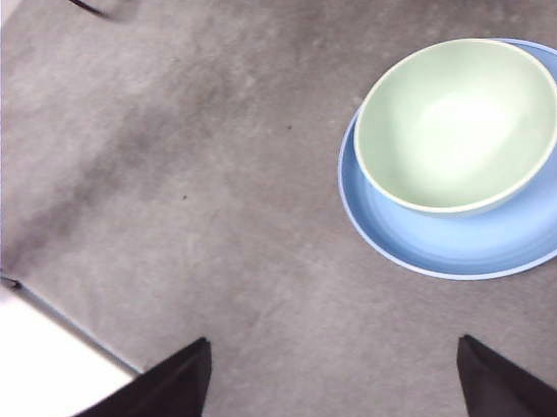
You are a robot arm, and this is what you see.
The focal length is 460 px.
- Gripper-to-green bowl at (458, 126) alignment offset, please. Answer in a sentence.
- Aiming the tool tip at the green bowl without moving forward requires 102 mm to the right and 24 mm up.
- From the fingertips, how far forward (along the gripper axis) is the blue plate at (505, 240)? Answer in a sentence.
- The forward distance from the fingertips along the gripper's pointing direction to the blue plate is 204 mm.
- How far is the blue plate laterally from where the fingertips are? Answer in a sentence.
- Compared with the fingertips, the blue plate sits off to the side by 123 mm to the right.
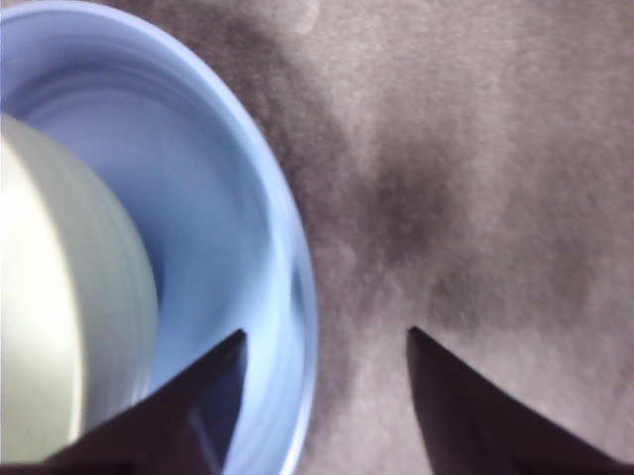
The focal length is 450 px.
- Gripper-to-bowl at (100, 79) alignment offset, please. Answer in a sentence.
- Aiming the tool tip at the bowl at (100, 79) without moving forward requires 83 mm to the left and 66 mm up.
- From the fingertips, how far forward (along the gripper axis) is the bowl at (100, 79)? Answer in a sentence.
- The forward distance from the fingertips along the gripper's pointing direction to the bowl at (100, 79) is 69 mm.
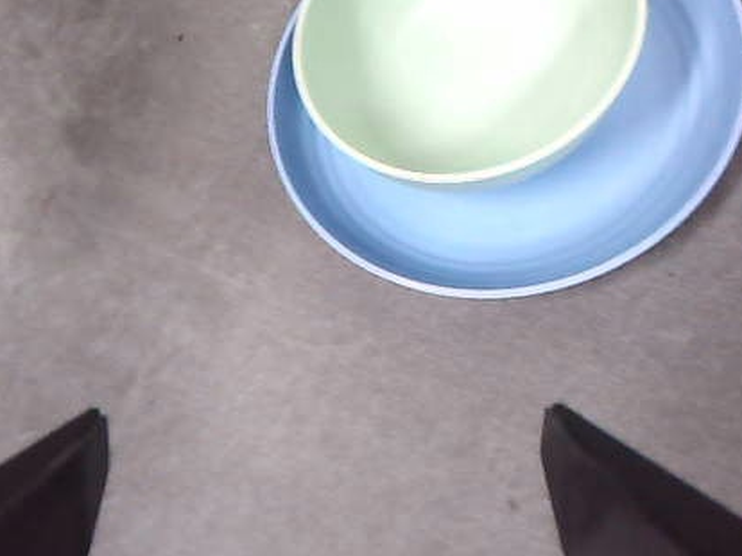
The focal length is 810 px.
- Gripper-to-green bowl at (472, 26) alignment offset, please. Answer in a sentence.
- Aiming the tool tip at the green bowl without moving forward requires 70 mm to the right and 28 mm up.
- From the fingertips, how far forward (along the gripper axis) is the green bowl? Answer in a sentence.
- The forward distance from the fingertips along the gripper's pointing direction to the green bowl is 291 mm.
